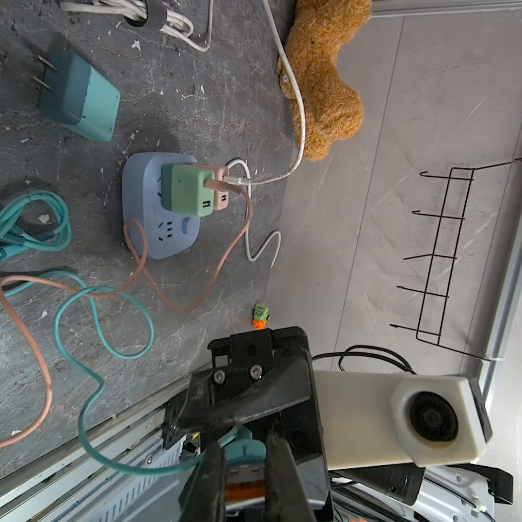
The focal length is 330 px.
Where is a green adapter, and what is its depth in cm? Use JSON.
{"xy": [186, 194], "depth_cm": 29.9}
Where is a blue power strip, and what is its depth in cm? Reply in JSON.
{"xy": [159, 237], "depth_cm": 32.5}
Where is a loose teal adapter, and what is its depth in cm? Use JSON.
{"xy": [79, 97], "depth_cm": 22.3}
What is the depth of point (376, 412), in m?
0.167
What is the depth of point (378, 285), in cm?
73.4
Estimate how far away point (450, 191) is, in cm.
67.1
